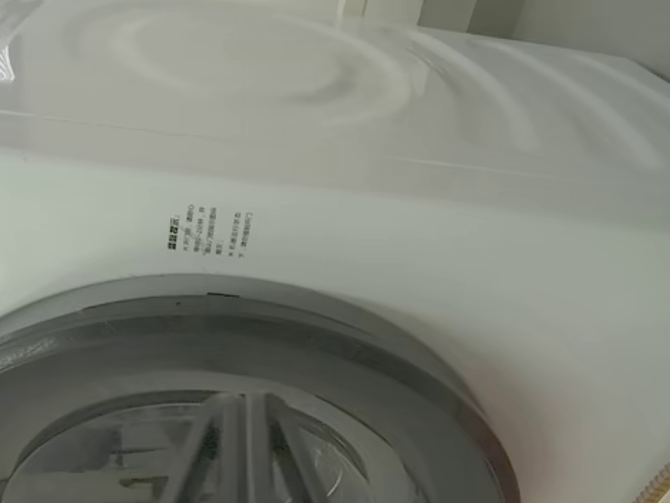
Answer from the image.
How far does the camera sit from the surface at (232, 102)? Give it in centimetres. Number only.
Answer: 51
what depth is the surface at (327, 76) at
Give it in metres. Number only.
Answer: 0.63
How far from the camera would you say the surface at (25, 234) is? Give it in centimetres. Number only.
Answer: 39
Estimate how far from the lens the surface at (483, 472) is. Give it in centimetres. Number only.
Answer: 46
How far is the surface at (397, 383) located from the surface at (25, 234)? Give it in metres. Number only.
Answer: 0.23
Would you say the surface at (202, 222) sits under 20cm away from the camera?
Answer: nope
